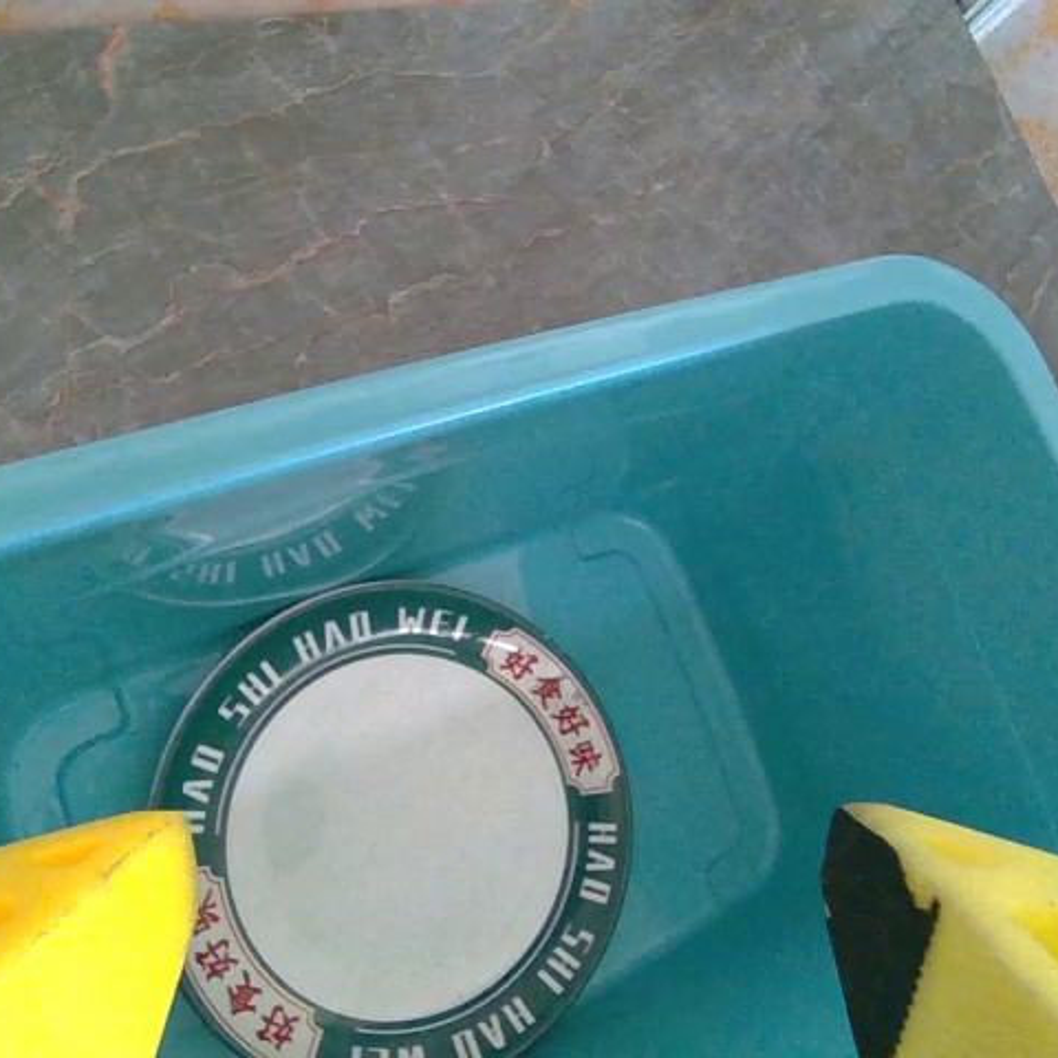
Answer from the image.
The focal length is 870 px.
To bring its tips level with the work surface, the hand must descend 25.2 centimeters.
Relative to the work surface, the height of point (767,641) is 4.0 centimeters.
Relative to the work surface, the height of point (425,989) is 1.6 centimeters.
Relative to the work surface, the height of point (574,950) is 2.1 centimeters.
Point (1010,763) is 12.9 centimeters above the work surface.
